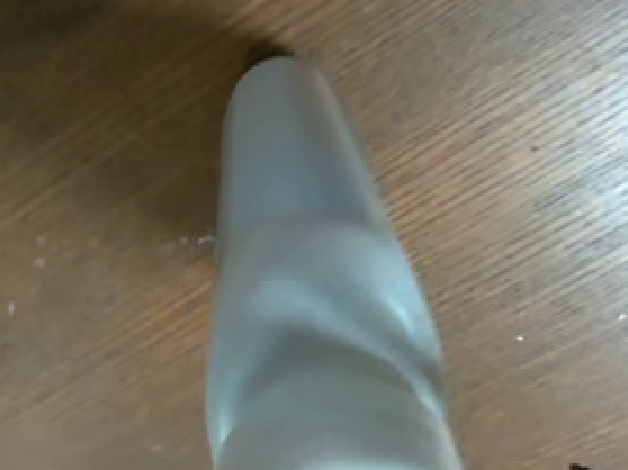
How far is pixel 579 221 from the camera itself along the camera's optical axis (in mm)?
193

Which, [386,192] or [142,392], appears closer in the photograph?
[386,192]

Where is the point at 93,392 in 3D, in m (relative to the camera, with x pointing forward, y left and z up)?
(0.204, 0.063, -0.045)

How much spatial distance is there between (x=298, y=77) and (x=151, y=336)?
0.271ft

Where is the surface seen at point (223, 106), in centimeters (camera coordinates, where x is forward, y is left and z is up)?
(17.1, 2.1, 3.0)

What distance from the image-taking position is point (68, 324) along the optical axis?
0.194 metres

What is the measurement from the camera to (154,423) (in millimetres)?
211

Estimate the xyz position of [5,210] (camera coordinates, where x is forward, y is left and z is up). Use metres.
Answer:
(0.178, 0.076, 0.006)

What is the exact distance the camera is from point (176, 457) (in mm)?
217

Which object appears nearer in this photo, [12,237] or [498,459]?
[12,237]

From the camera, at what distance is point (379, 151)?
17.9 cm

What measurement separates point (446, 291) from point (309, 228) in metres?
0.091

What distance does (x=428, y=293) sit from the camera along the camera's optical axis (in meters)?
0.199

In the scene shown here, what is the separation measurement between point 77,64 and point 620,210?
5.50 inches

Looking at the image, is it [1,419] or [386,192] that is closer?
[386,192]

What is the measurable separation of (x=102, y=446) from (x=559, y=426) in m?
0.138

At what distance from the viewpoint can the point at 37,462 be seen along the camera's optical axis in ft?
0.701

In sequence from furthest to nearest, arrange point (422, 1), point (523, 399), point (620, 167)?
point (523, 399) → point (620, 167) → point (422, 1)

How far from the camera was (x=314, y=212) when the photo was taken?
0.121 meters

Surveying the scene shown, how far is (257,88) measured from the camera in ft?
0.525

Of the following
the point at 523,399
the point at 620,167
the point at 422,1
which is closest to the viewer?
the point at 422,1

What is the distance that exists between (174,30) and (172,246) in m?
0.054

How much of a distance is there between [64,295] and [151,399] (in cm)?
4.1
